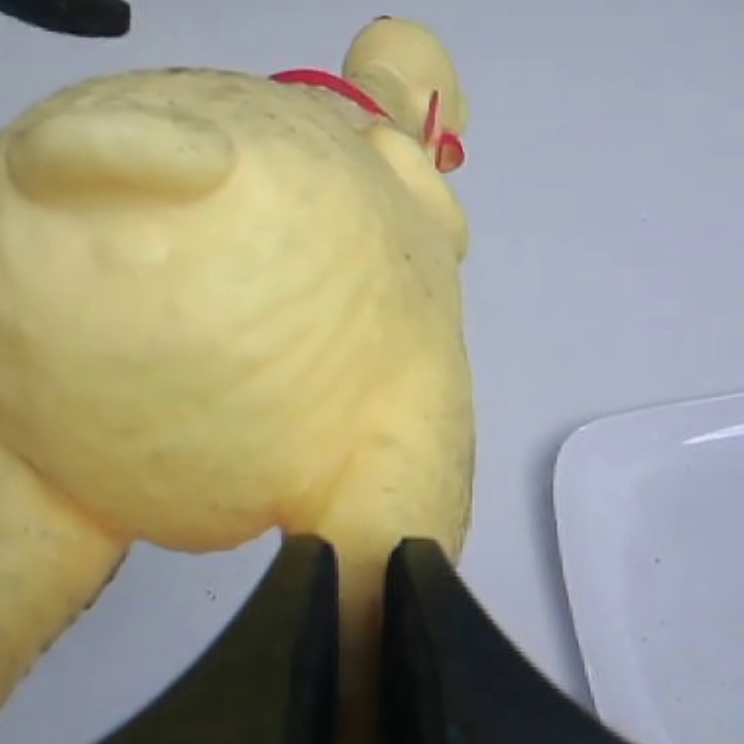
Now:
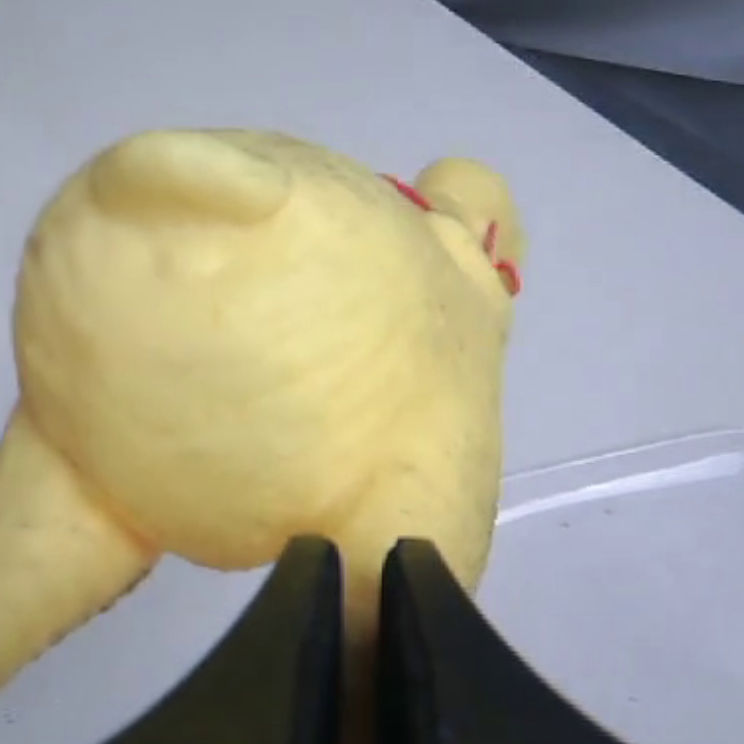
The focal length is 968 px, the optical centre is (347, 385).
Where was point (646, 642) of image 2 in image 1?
out of view
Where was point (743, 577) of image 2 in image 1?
out of view
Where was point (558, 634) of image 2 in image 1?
out of view
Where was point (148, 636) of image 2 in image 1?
hidden
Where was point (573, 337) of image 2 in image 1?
out of view
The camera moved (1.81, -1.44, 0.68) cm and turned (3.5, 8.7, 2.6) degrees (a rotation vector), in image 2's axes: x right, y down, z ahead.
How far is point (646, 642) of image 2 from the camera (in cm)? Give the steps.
Match in image 1: out of view, so can't triangulate
Depth ≈ 45.5 cm
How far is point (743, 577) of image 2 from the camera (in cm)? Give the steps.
Match in image 1: out of view, so can't triangulate
Depth ≈ 47.1 cm
